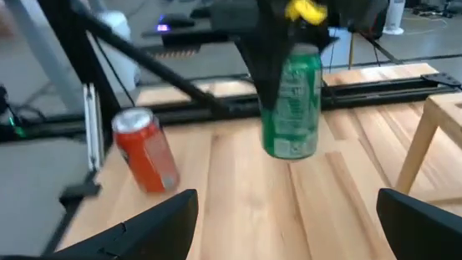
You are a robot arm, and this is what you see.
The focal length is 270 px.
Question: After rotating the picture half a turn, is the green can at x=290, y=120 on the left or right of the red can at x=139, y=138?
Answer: left

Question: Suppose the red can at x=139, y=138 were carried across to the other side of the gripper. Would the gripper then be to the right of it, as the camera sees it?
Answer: no

